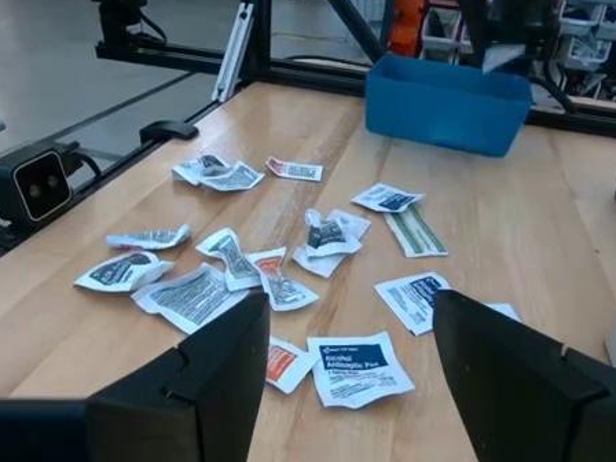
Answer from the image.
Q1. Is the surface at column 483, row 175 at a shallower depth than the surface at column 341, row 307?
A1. no

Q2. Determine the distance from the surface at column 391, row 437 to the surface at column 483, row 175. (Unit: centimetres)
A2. about 32.8 centimeters

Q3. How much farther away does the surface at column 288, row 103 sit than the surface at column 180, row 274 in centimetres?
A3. about 30.3 centimeters

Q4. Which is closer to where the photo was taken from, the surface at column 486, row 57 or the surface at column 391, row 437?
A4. the surface at column 391, row 437

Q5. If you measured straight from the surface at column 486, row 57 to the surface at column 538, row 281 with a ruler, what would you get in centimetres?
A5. about 22.0 centimeters

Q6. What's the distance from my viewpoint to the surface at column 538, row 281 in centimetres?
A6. about 32.5 centimeters

